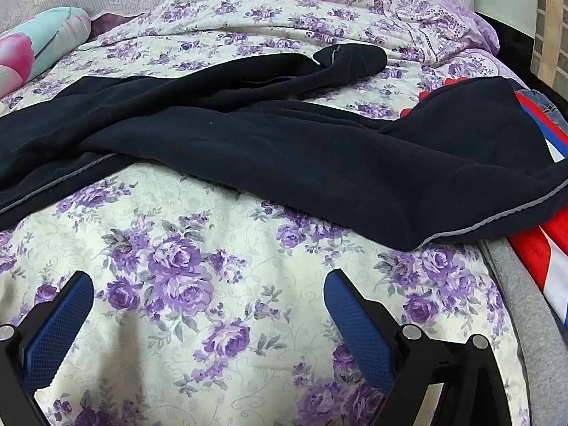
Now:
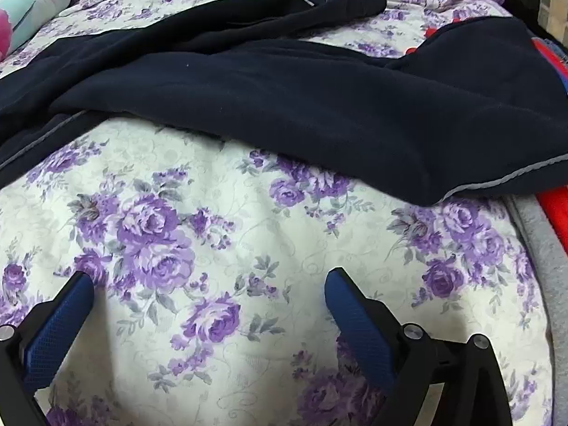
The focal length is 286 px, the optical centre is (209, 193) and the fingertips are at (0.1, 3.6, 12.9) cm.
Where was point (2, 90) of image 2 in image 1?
[30, 120]
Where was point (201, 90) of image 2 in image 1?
[223, 149]
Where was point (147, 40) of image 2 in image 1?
[173, 93]
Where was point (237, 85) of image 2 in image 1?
[253, 146]
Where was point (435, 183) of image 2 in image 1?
[416, 232]
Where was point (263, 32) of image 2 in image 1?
[275, 92]
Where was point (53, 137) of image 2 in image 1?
[84, 173]
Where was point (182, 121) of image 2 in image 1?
[205, 174]
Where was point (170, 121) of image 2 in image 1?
[194, 173]
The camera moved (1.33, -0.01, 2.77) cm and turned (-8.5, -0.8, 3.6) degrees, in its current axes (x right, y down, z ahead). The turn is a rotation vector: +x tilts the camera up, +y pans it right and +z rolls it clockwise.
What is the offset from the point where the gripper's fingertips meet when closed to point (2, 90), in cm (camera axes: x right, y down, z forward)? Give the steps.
Match in image 1: (30, 120)
Lens distortion: too large to triangulate
Depth by eye ~ 21.9 cm
Right of the camera ~ -21.0 cm
Down from the camera ~ -10.5 cm
Offset = (right, down, depth) - fingertips = (-21.0, -10.5, 21.9) - (0.1, 3.6, 12.9) = (-21.1, -14.1, 9.0) cm
Between the fingers? no
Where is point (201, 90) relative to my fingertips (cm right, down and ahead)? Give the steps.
Match in image 1: (223, 149)
Lens distortion: small
Corrected for the turn = (223, 149) rotated by (8.5, 0.8, -3.6) degrees = (223, 103)
Parallax in x = 223 - 201 = 22 px
Pixels from centre = 223 - 209 = 14 px
Depth = (focal length * move right - pixels from centre * move ahead) / parallax = (286 * 1.33 - 14 * 2.77) / 22 = (380.38 - 38.78) / 22 = 341.6 / 22 = 15.5 cm
Right of the camera ~ -0.5 cm
Down from the camera ~ -5.9 cm
Offset = (right, down, depth) - fingertips = (-0.5, -5.9, 15.5) - (0.1, 3.6, 12.9) = (-0.6, -9.5, 2.6) cm
Between the fingers? no
